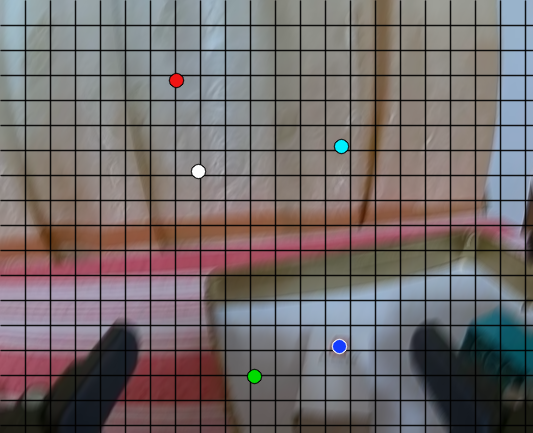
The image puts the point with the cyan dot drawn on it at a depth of 0.394 metres.
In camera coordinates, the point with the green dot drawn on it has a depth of 0.202 metres.
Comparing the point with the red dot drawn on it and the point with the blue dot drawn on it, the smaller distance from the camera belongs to the point with the blue dot drawn on it.
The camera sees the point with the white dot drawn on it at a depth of 0.371 metres.
